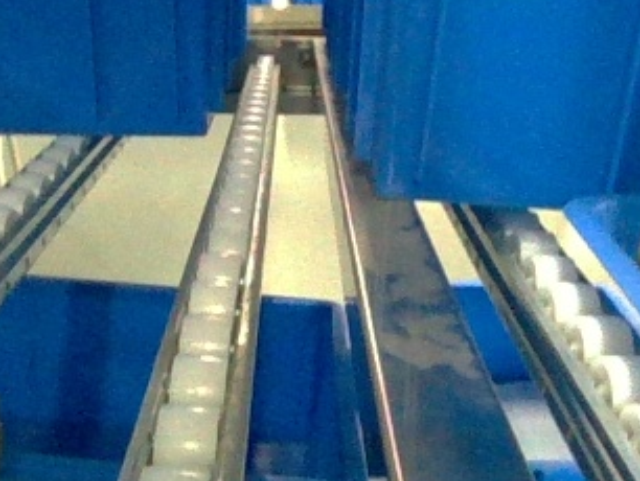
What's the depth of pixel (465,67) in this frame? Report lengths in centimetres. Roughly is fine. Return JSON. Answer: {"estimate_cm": 43}
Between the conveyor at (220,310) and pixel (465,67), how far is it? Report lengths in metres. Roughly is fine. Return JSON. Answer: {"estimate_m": 0.17}
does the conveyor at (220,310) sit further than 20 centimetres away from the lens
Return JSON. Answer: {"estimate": true}
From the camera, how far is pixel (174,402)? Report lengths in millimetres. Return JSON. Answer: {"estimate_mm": 329}
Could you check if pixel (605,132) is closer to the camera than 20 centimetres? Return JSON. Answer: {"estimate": false}
